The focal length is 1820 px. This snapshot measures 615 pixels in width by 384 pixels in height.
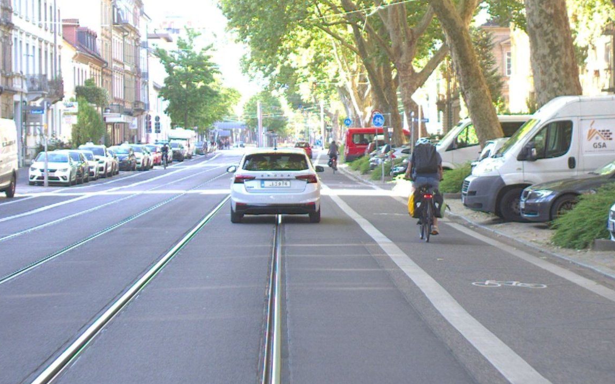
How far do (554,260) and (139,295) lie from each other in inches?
322

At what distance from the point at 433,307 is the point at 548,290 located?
2773 mm

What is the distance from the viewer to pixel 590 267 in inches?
925

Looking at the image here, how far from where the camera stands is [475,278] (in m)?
20.9

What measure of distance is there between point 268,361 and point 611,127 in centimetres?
2314

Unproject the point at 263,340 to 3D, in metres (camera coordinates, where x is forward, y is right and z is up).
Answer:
(14.12, -0.34, -1.14)

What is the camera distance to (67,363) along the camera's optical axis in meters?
12.7

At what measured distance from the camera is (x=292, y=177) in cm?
3364

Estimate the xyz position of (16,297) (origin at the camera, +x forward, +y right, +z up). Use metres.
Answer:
(18.21, -2.90, -1.05)

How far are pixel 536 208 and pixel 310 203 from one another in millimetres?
4129

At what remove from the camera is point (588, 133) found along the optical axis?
3476 centimetres

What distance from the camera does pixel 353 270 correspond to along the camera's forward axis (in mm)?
21566

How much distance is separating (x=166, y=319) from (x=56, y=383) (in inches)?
167

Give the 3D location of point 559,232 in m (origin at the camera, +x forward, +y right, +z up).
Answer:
(31.55, 4.35, -0.70)

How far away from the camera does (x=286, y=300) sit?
17738 mm

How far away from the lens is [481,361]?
12847mm

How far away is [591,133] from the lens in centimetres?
3484
